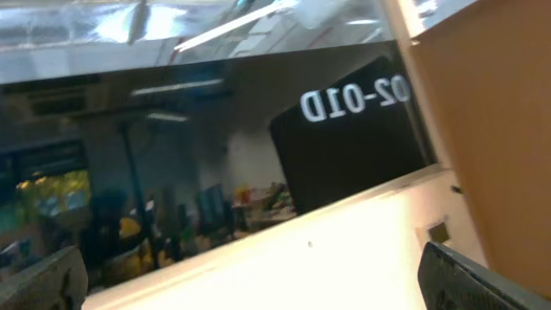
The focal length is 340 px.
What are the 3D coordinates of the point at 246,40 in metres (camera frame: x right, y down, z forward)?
(-0.078, -0.306, 0.893)

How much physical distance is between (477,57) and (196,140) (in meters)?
0.764

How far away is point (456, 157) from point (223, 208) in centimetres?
74.1

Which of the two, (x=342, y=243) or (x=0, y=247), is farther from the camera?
(x=342, y=243)

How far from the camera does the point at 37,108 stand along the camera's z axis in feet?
2.028

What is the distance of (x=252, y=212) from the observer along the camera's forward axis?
2.599ft

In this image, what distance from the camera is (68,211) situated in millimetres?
621

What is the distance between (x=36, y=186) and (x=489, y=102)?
3.552 feet

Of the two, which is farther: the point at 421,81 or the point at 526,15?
the point at 421,81

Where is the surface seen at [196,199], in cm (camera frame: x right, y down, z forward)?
(-17.3, 9.7, 73.7)

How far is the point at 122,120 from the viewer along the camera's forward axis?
0.689 m

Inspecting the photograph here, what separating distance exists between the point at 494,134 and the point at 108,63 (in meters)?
0.988

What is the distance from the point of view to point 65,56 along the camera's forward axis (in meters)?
0.660

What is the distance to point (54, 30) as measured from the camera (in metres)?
0.680

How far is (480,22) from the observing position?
88.6 centimetres

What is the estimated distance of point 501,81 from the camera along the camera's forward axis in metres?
0.888

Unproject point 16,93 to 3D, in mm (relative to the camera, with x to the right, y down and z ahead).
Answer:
(-490, -116, 604)

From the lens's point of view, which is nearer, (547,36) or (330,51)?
(547,36)

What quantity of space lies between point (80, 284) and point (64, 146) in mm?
649

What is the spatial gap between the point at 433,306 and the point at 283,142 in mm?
767

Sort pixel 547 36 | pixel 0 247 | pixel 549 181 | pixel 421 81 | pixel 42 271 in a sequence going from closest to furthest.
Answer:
pixel 42 271, pixel 0 247, pixel 547 36, pixel 549 181, pixel 421 81

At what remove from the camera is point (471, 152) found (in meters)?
1.019

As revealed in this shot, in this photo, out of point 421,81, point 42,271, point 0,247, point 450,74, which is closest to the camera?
point 42,271
